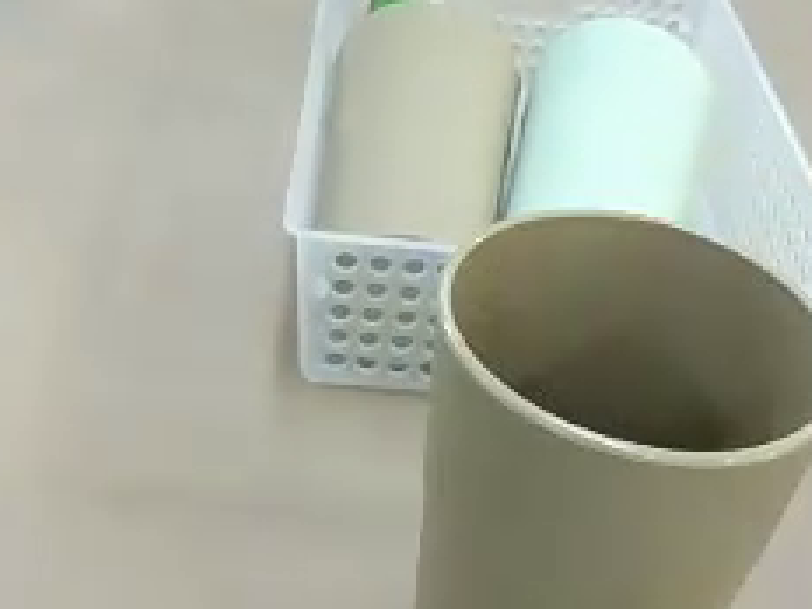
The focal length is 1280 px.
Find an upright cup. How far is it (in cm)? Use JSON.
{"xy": [621, 530], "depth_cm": 24.2}
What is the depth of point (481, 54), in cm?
52.5
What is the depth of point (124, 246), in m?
0.528
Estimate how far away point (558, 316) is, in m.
0.299
